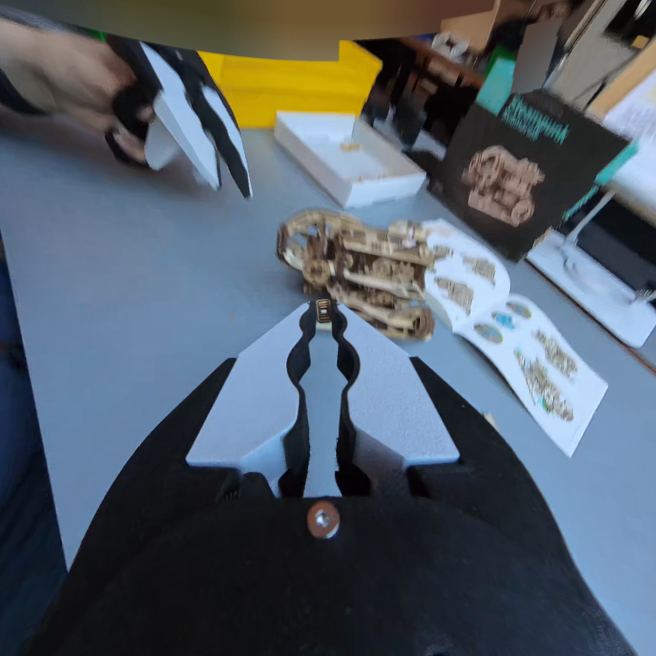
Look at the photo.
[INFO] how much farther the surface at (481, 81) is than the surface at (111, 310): 1192 mm
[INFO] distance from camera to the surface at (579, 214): 1027 mm
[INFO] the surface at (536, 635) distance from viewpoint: 38 mm
